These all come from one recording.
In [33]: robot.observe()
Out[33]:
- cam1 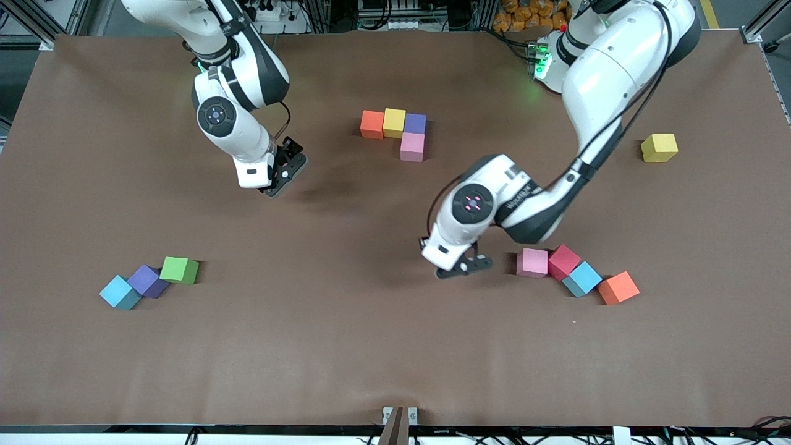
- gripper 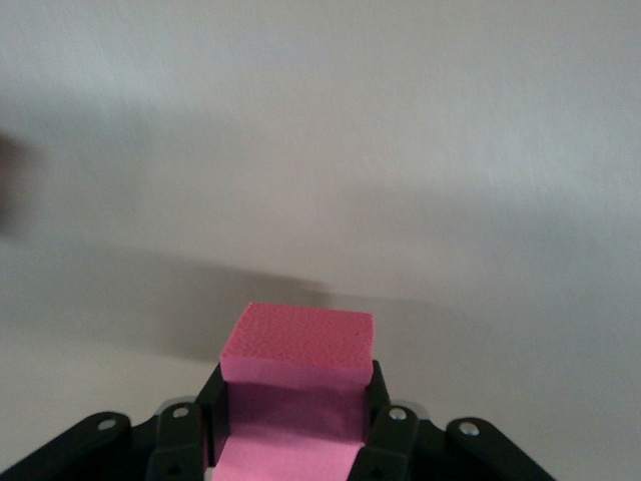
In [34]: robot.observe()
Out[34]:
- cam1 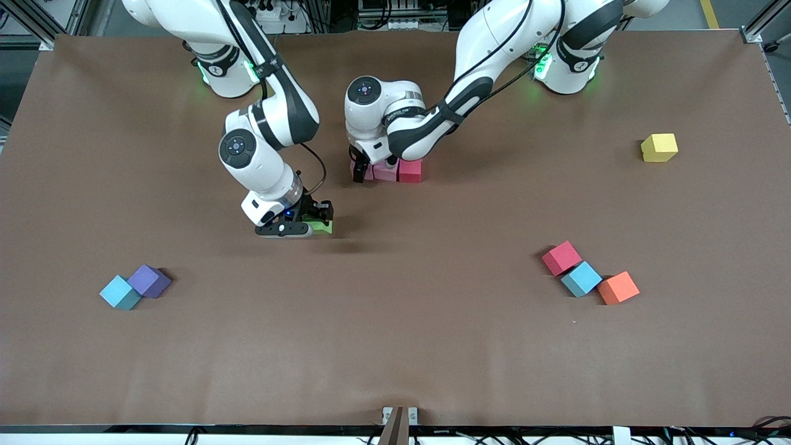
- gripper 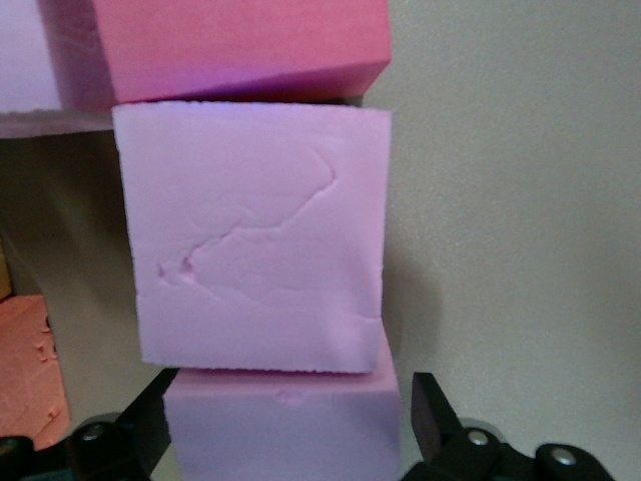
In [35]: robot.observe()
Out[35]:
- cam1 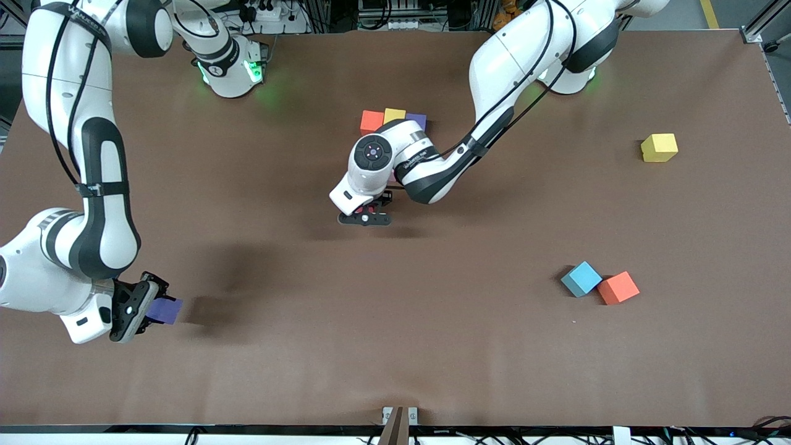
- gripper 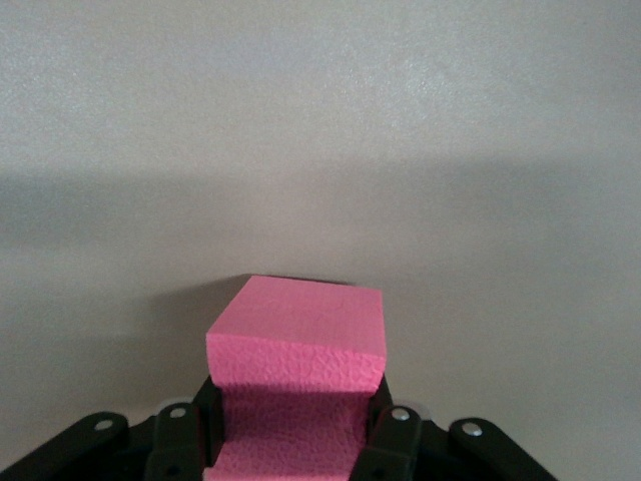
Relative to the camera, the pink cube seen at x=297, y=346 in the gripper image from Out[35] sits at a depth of 12 cm.
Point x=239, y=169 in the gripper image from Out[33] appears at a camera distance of 22 cm.
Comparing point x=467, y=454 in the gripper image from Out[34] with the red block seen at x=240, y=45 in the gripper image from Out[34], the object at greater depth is point x=467, y=454 in the gripper image from Out[34].
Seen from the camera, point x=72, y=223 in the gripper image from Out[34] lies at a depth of 15 cm.
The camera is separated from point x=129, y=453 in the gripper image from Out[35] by 10 cm.
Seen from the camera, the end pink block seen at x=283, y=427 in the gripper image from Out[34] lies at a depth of 10 cm.
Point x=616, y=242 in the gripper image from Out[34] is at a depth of 15 cm.
